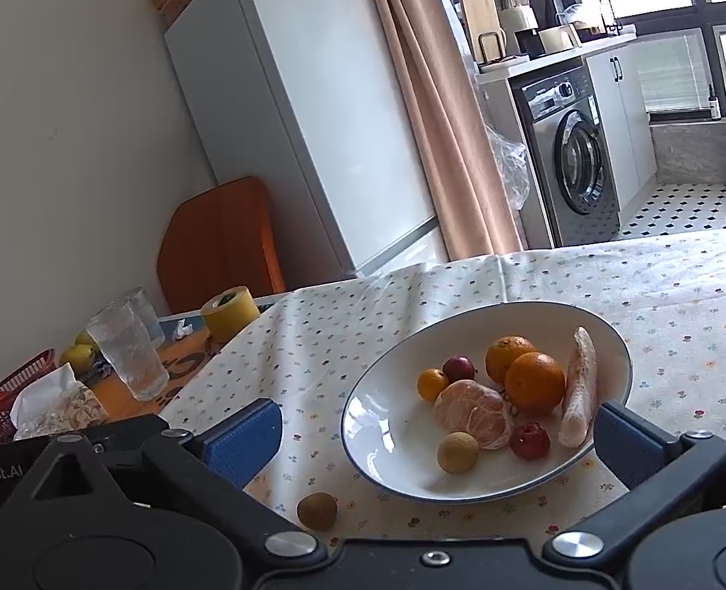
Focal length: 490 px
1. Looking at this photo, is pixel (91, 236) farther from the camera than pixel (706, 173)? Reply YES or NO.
NO
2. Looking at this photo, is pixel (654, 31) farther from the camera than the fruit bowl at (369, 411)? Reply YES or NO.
YES
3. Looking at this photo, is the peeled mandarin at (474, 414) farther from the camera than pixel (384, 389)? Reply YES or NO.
NO
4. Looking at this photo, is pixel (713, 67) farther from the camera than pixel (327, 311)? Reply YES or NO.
YES
